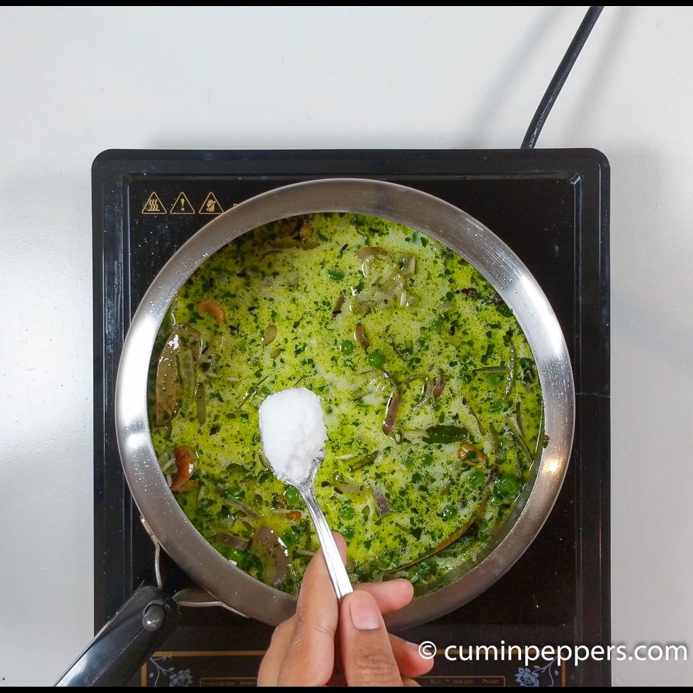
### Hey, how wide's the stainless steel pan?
22 cm.

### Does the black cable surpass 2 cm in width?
No.

